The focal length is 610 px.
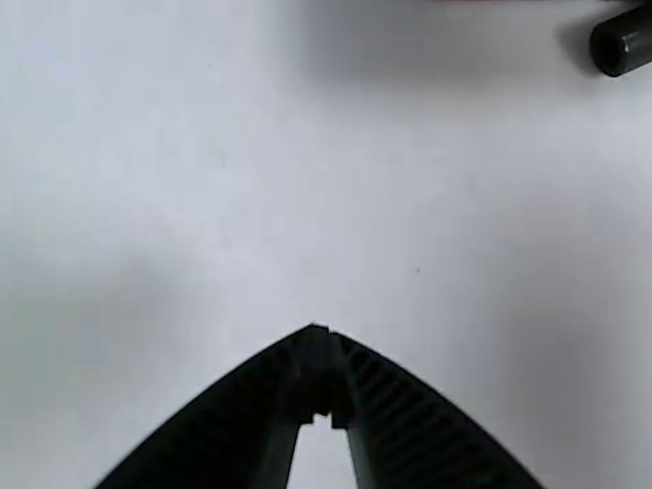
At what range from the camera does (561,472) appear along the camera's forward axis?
180 mm

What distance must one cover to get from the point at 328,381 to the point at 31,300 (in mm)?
107

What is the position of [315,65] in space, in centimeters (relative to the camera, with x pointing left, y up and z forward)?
(0.3, 5.7, 19.9)

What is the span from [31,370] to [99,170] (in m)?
0.06

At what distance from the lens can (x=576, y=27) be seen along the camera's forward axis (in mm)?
203

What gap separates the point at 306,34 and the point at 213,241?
0.241 feet

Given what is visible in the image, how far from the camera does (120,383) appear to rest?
7.14 inches

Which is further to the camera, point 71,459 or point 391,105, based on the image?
point 391,105

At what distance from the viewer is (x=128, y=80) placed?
0.646ft

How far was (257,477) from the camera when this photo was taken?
0.09 metres

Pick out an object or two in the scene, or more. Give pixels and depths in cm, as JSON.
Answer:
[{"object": "sleeve", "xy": [649, 31], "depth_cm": 18.7}]

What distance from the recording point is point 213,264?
0.617ft

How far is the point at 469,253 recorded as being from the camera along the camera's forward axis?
190 mm

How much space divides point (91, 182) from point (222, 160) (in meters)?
0.04

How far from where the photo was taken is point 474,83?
200mm

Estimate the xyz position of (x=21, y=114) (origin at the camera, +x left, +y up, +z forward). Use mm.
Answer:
(93, 39, 194)
